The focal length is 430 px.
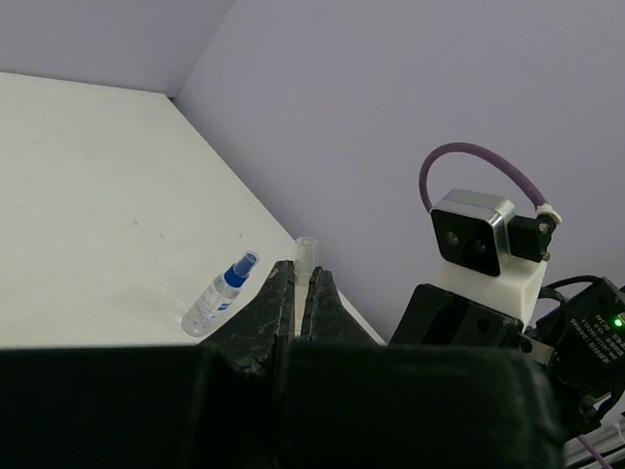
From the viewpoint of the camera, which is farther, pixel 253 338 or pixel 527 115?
pixel 527 115

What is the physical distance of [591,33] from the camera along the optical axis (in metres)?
0.579

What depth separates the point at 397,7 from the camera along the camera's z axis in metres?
0.688

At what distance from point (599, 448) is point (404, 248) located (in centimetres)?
43.7

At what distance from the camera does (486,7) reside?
2.074 ft

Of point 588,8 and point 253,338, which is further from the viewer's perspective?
point 588,8

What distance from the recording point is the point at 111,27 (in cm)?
67.5

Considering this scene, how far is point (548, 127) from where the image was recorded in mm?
626

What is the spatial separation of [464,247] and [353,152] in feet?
1.803

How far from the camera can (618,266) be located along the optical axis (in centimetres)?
62.0

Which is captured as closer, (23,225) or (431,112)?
(23,225)

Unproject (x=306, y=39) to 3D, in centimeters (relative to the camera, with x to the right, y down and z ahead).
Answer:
(-1.1, -34.9, 76.6)

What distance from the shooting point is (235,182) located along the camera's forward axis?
32.25 inches

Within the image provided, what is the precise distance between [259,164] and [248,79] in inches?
6.51

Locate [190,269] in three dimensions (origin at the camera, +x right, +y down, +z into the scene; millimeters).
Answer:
(-162, 46, 576)

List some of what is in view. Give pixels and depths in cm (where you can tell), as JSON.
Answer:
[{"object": "small clear cap", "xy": [304, 251]}, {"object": "blue-capped bottle", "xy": [222, 296], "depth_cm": 47.0}]

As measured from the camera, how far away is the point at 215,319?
490 millimetres

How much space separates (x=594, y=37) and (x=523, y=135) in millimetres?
155
